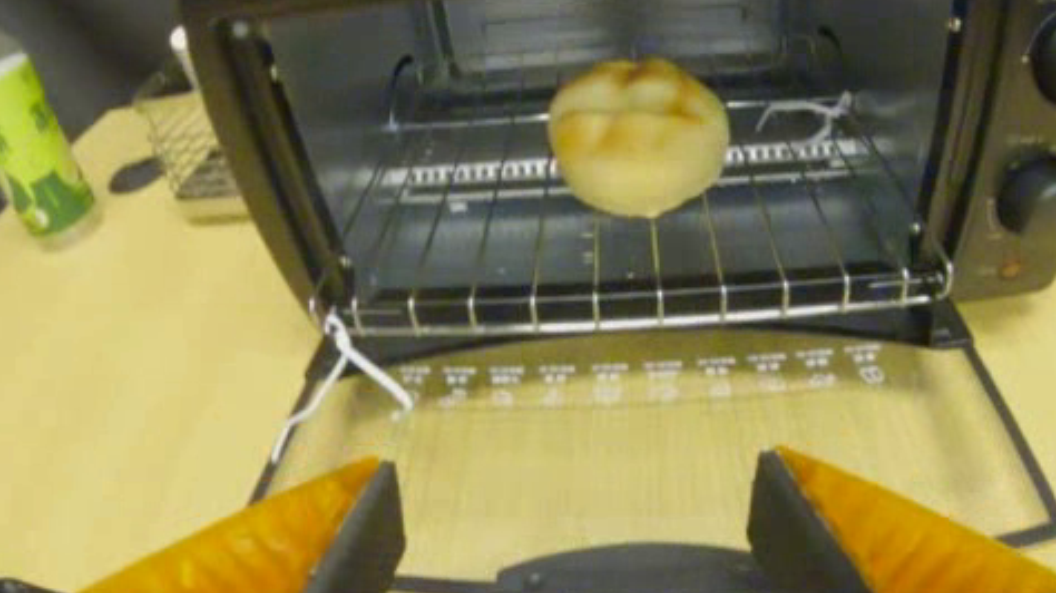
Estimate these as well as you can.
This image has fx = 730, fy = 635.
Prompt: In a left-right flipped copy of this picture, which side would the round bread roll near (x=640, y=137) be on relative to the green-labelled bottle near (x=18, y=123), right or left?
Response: left

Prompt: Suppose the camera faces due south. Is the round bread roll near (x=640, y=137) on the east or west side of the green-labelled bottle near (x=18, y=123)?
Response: west

